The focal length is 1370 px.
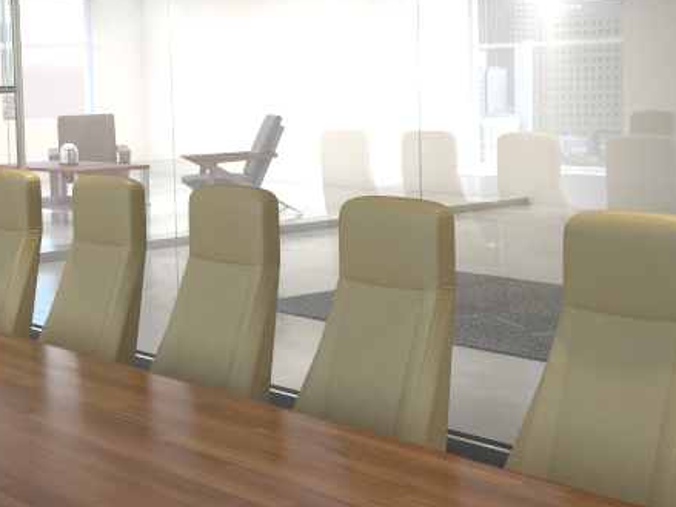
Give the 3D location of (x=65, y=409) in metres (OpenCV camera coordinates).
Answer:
(-0.74, 0.42, 3.67)

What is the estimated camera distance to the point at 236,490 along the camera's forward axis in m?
2.94

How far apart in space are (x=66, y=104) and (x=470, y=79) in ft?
11.5

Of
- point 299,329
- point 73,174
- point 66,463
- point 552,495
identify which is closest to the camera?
point 552,495

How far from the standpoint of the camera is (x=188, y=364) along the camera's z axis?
473 centimetres

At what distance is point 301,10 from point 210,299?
2.65 metres

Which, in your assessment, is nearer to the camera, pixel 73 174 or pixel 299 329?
pixel 299 329

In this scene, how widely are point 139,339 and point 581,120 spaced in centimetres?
363

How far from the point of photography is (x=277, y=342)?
290 inches

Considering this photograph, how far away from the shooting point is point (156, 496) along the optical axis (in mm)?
2898

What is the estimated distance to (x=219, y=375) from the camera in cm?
460

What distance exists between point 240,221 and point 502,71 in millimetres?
1884

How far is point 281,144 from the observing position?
7178mm

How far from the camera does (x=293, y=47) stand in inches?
277

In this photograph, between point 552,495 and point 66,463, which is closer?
point 552,495

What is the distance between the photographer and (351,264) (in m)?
4.21

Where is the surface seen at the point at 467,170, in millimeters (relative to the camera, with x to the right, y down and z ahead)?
(580, -377, 6224)

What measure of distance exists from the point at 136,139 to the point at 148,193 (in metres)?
0.34

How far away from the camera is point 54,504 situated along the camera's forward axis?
9.35 feet

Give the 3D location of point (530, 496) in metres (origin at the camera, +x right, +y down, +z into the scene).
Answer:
(0.39, 0.50, 2.89)

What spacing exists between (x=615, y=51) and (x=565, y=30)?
0.86ft

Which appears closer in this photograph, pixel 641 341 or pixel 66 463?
pixel 66 463

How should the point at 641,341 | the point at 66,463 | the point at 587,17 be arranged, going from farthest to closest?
1. the point at 587,17
2. the point at 641,341
3. the point at 66,463
